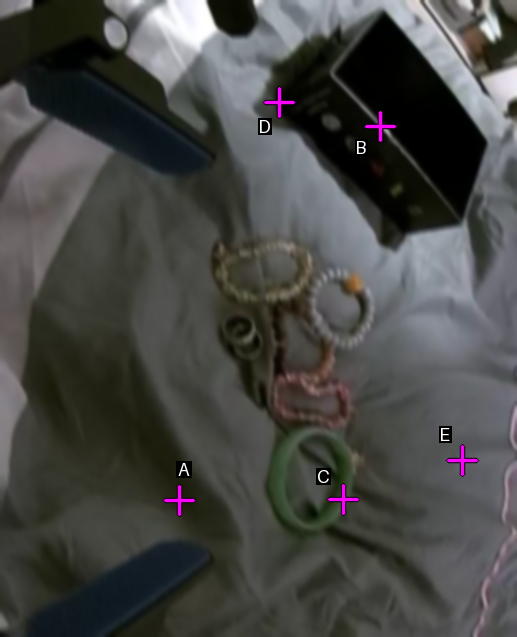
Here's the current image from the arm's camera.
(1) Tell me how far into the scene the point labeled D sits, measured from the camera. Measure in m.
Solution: 0.315 m
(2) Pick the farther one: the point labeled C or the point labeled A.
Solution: The point labeled C
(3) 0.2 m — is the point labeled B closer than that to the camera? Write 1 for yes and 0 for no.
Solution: 0
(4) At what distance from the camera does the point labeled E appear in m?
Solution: 0.376 m
